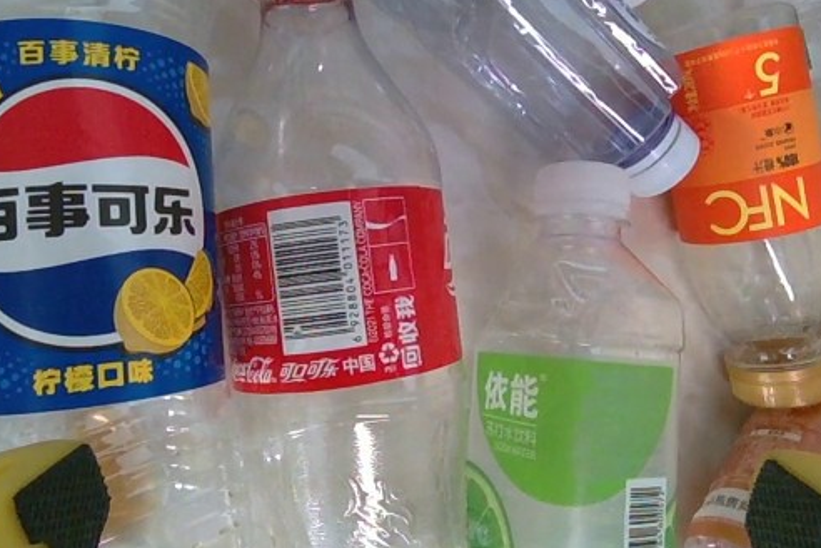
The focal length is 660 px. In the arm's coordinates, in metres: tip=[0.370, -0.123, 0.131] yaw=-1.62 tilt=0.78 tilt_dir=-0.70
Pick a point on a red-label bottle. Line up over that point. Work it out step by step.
Red-label bottle: at (334, 284)
Going straight down, the gripper lands at: (271, 421)
Offset right in the picture ≈ 0.009 m
Offset up in the picture ≈ 0.032 m
Picture right, in the arm's axes = (cos(yaw), sin(yaw)) = (cos(-1.62), sin(-1.62)) = (-0.049, -0.999)
Picture up, in the arm's axes = (-sin(yaw), cos(yaw)) = (0.999, -0.049)
Move = offset right × picture right + offset up × picture up = 0.009 × (-0.049, -0.999) + 0.032 × (0.999, -0.049) = (0.032, -0.011) m
Target = tip + move = (0.370, -0.123) + (0.032, -0.011) = (0.402, -0.134) m
Distance to move = √(0.032² + (-0.011)²) = 0.034 m
Lined up before the move (within 0.02 m)? 0.034 ≥ 0.02, so no
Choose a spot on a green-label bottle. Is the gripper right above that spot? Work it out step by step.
Green-label bottle: at (573, 451)
Going straight down, the gripper lands at: (271, 421)
Offset right in the picture ≈ 0.086 m
Offset up in the picture ≈ -0.013 m
Picture right, in the arm's axes = (cos(yaw), sin(yaw)) = (cos(-1.62), sin(-1.62)) = (-0.049, -0.999)
Picture up, in the arm's axes = (-sin(yaw), cos(yaw)) = (0.999, -0.049)
Move = offset right × picture right + offset up × picture up = 0.086 × (-0.049, -0.999) + (-0.013) × (0.999, -0.049) = (-0.017, -0.085) m
Target = tip + move = (0.370, -0.123) + (-0.017, -0.085) = (0.353, -0.208) m
Distance to move = √((-0.017)² + (-0.085)²) = 0.087 m
Lined up (within 0.02 m)? 0.087 ≥ 0.02, so no
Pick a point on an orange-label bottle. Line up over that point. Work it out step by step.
Orange-label bottle: at (748, 151)
Going straight down, the gripper lands at: (271, 421)
Offset right in the picture ≈ 0.175 m
Offset up in the picture ≈ 0.088 m
Picture right, in the arm's axes = (cos(yaw), sin(yaw)) = (cos(-1.62), sin(-1.62)) = (-0.049, -0.999)
Picture up, in the arm's axes = (-sin(yaw), cos(yaw)) = (0.999, -0.049)
Move = offset right × picture right + offset up × picture up = 0.175 × (-0.049, -0.999) + 0.088 × (0.999, -0.049) = (0.079, -0.179) m
Target = tip + move = (0.370, -0.123) + (0.079, -0.179) = (0.449, -0.302) m
Distance to move = √(0.079² + (-0.179)²) = 0.196 m
Lined up before the move (within 0.02 m)? 0.196 ≥ 0.02, so no
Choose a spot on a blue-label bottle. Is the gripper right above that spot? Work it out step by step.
Blue-label bottle: at (80, 226)
Going straight down, the gripper lands at: (271, 421)
Offset right in the picture ≈ -0.043 m
Offset up in the picture ≈ 0.041 m
Picture right, in the arm's axes = (cos(yaw), sin(yaw)) = (cos(-1.62), sin(-1.62)) = (-0.049, -0.999)
Picture up, in the arm's axes = (-sin(yaw), cos(yaw)) = (0.999, -0.049)
Move = offset right × picture right + offset up × picture up = -0.043 × (-0.049, -0.999) + 0.041 × (0.999, -0.049) = (0.043, 0.041) m
Target = tip + move = (0.370, -0.123) + (0.043, 0.041) = (0.413, -0.082) m
Distance to move = √(0.043² + 0.041²) = 0.059 m
Lined up (within 0.02 m)? 0.059 ≥ 0.02, so no
